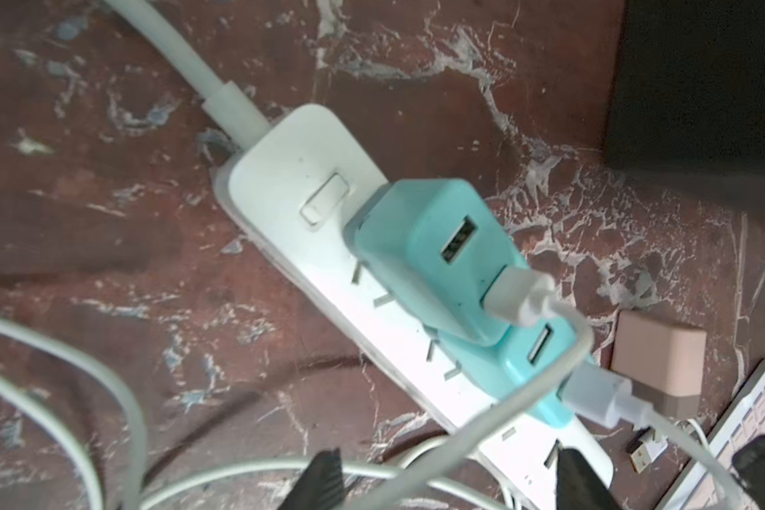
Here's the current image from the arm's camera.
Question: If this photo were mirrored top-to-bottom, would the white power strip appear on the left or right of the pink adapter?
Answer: Left

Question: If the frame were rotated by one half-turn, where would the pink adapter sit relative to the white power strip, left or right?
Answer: Left

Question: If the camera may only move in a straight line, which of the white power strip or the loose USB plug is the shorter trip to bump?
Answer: The white power strip

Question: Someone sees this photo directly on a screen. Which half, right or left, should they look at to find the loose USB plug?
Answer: Right

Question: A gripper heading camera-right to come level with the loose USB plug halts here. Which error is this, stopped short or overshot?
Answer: Stopped short

